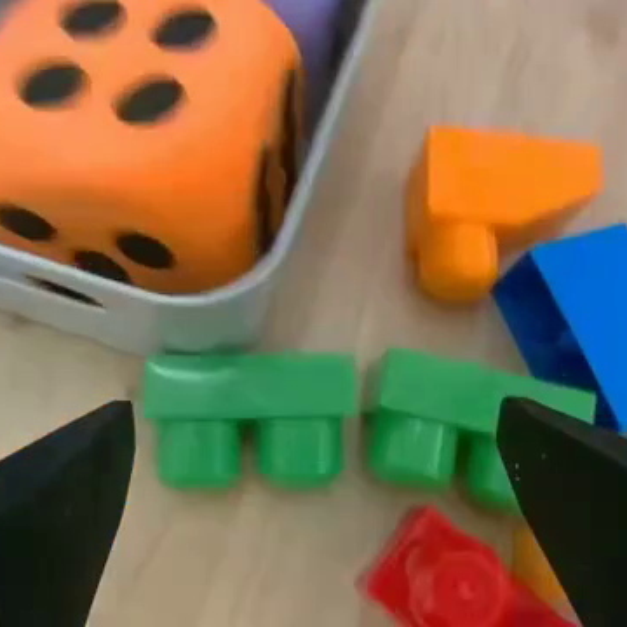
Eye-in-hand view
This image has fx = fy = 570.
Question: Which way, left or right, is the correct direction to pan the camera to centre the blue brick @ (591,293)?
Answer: right

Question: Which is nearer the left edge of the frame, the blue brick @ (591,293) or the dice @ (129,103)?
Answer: the dice

